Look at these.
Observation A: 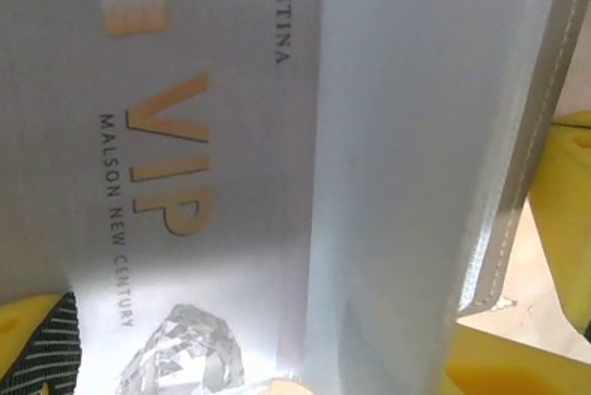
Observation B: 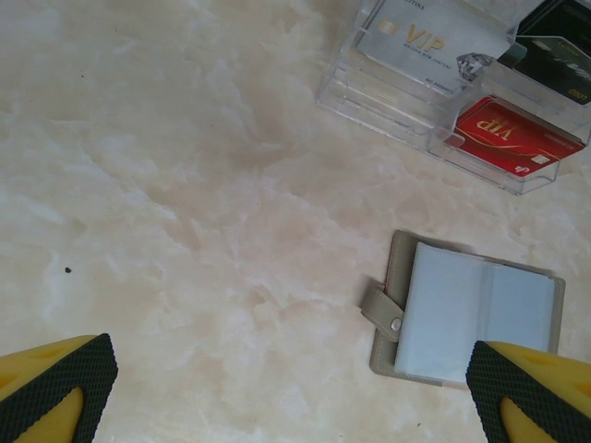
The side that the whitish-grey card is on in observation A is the left.
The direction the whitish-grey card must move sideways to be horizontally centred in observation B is left.
